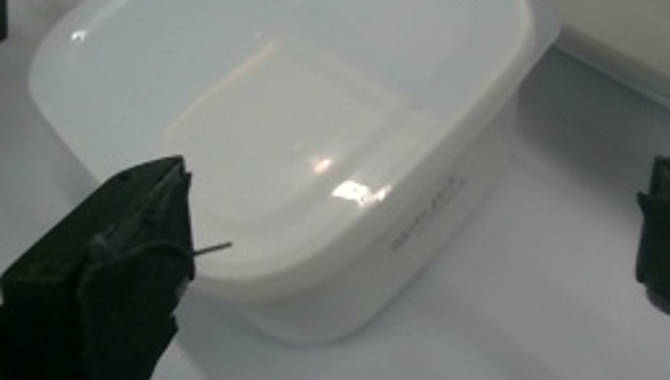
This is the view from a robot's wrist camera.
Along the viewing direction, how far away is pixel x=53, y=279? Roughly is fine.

64 millimetres

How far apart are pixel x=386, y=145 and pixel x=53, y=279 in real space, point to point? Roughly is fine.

77 millimetres

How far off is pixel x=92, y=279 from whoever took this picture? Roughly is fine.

66 millimetres

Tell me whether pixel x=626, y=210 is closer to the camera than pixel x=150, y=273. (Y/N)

N

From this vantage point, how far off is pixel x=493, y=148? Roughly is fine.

178 millimetres

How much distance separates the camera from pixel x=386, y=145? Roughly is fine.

126 millimetres

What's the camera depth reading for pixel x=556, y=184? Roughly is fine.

182 millimetres

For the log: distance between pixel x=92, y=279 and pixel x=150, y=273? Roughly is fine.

13 millimetres

